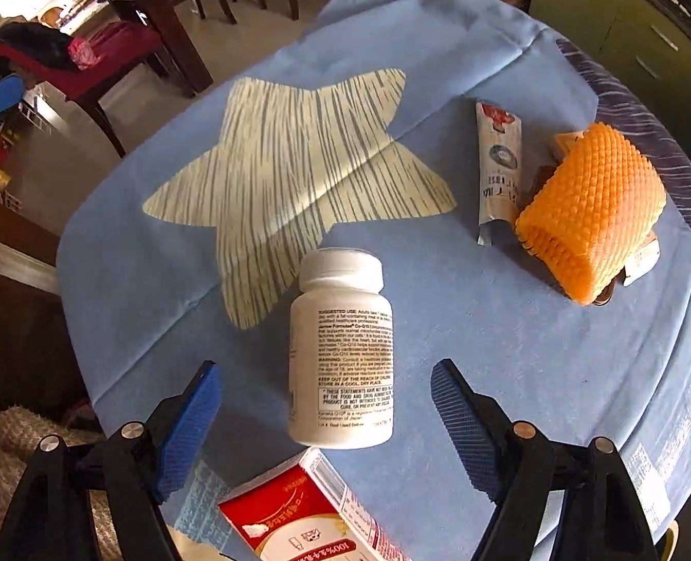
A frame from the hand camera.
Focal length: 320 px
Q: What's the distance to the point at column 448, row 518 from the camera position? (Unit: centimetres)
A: 13.5
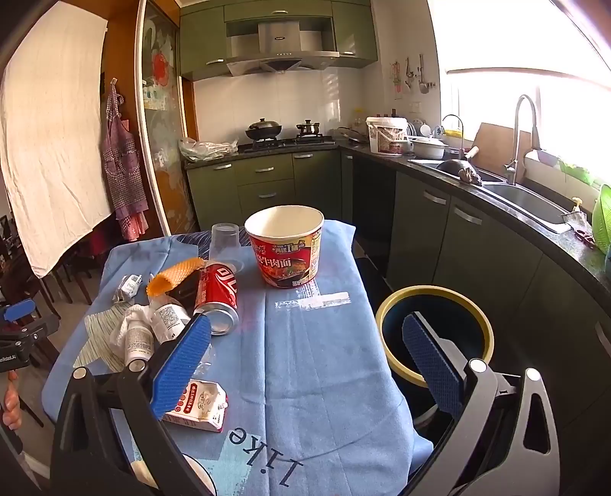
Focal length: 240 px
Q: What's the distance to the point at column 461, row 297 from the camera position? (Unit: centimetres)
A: 39.9
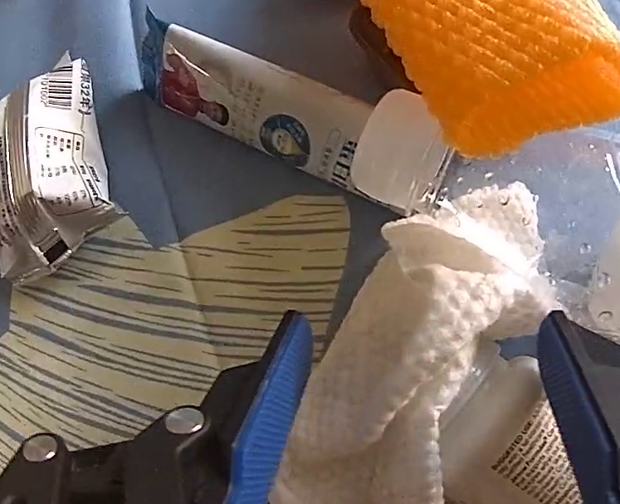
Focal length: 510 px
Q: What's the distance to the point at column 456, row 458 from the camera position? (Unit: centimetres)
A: 11.3
